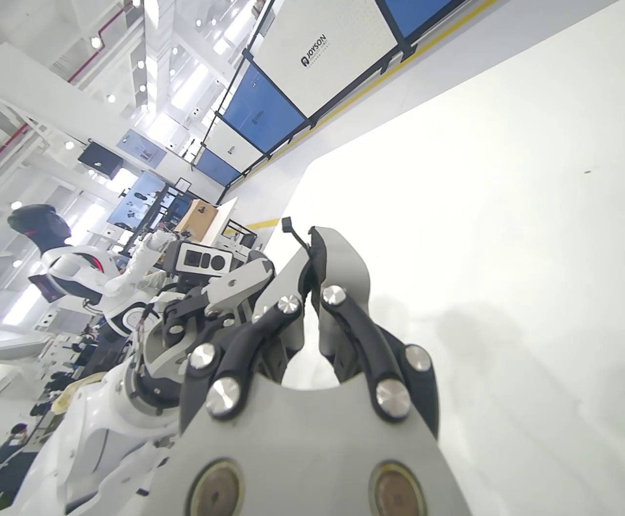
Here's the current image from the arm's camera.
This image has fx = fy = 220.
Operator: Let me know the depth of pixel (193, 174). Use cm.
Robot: 465.2 cm.
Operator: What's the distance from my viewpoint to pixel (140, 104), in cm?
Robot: 428.4 cm.
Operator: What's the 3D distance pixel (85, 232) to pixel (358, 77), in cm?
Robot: 505.7 cm.
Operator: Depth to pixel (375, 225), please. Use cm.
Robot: 34.2 cm.
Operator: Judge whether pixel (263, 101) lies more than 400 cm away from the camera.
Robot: No.
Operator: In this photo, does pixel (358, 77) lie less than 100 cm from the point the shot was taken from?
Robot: No.
